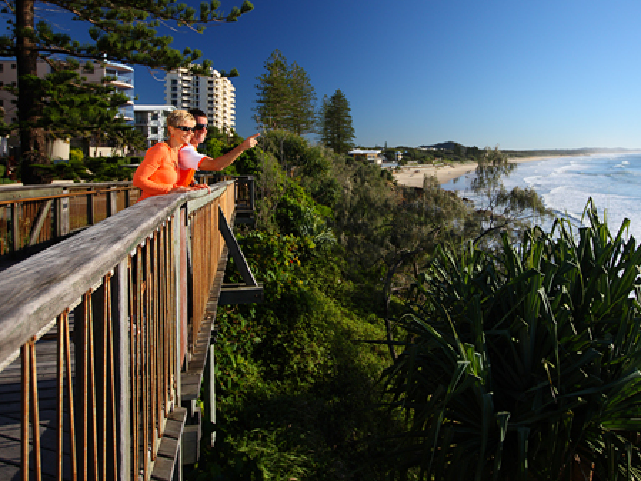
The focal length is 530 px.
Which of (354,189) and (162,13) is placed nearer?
(162,13)

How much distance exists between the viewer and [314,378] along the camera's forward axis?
8.41 metres

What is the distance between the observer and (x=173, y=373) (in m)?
2.37

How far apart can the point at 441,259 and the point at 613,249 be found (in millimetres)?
1538

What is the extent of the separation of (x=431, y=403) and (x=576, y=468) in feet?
3.78

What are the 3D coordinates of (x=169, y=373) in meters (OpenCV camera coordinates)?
(-0.65, 0.57, 2.26)

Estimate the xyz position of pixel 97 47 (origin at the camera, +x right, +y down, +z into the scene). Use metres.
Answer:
(-4.60, -3.98, 10.91)

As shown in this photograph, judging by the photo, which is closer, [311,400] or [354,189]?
[311,400]

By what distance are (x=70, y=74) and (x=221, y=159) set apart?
907cm

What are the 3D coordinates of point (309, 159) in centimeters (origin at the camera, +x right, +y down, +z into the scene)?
(-64, -454, 2954)

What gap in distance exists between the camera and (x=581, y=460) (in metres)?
3.52

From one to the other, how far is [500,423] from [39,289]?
2.96 m

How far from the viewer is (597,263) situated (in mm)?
3858

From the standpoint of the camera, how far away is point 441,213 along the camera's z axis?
17.0m

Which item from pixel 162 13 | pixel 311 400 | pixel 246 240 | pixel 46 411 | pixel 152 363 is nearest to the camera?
pixel 152 363

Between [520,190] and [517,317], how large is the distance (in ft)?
46.5

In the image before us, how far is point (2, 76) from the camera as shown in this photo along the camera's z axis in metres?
59.0

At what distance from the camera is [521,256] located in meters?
4.57

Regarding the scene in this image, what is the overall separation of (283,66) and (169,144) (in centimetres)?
5617

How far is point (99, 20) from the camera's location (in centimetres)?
1153

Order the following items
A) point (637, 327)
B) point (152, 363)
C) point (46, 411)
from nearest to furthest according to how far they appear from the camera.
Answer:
point (152, 363)
point (46, 411)
point (637, 327)

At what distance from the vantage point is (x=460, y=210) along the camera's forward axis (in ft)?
55.8
